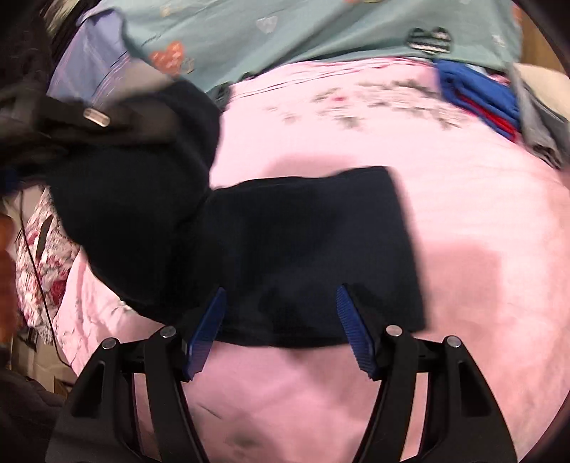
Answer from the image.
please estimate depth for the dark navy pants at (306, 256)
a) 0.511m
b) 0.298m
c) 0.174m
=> c
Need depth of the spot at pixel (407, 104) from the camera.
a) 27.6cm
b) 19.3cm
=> a
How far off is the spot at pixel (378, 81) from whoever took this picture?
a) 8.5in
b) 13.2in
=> b
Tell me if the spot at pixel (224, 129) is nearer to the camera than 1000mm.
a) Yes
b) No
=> a
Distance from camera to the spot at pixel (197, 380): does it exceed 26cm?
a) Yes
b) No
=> b
